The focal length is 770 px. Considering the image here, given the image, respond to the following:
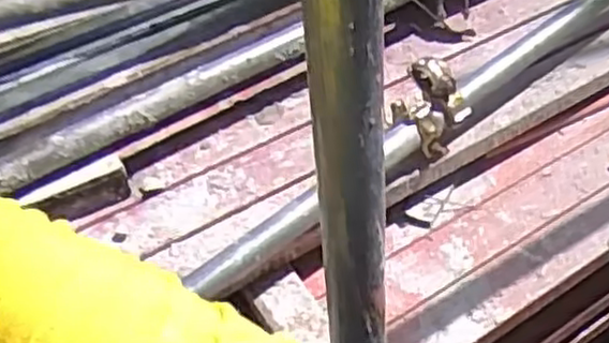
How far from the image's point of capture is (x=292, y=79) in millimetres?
1438

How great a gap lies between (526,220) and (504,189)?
8.2cm

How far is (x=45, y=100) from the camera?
1.30 metres

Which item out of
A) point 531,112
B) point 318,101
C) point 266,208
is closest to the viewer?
point 318,101

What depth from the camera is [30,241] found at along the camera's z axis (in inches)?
14.63

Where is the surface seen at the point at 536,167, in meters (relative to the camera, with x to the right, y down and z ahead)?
(0.420, -0.008, 1.340)

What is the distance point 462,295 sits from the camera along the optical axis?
1.16 metres

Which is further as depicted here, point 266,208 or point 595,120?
point 595,120

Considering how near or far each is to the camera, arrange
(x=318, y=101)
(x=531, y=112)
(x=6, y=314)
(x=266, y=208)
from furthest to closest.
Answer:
1. (x=531, y=112)
2. (x=266, y=208)
3. (x=318, y=101)
4. (x=6, y=314)

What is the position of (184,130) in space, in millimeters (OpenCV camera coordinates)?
(-205, -72, 1438)

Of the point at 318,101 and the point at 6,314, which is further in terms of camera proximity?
the point at 318,101

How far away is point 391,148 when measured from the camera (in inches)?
47.76

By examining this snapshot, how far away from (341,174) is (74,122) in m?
0.84

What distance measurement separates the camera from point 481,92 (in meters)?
1.24

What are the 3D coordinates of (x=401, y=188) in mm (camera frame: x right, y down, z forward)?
(161, 27, 1243)

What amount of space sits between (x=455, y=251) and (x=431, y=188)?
0.12 meters

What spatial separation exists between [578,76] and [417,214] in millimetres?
401

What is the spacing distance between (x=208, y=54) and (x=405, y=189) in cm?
40.9

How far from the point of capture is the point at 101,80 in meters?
1.33

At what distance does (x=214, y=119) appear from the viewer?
1425 millimetres

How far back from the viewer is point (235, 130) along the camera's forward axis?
53.86 inches

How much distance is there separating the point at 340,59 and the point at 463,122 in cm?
81.3
